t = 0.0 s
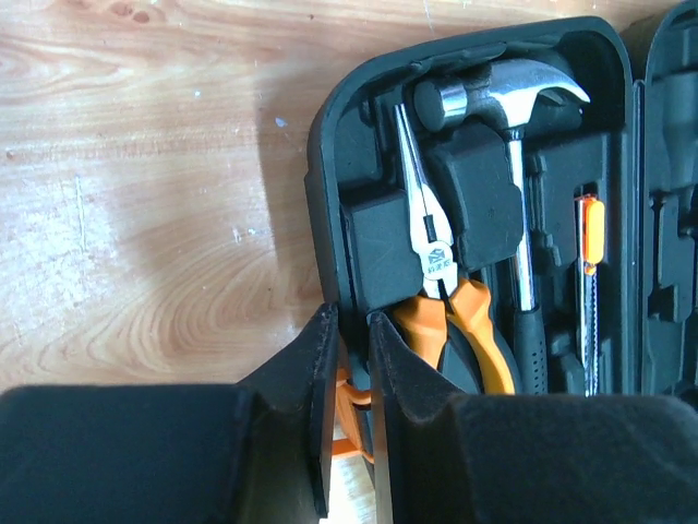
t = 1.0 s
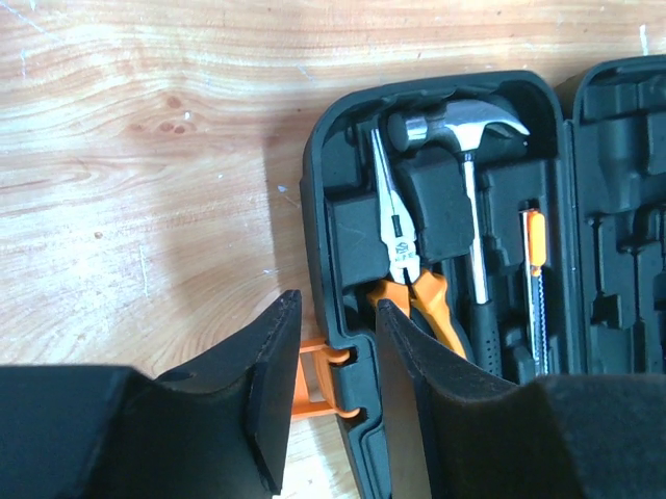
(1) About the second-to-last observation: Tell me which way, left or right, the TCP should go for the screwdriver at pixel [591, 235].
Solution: From what I can see, right.
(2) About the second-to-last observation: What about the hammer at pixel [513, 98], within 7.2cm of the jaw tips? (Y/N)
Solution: N
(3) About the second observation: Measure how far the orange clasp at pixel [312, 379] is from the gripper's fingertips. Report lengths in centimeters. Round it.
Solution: approx 8cm
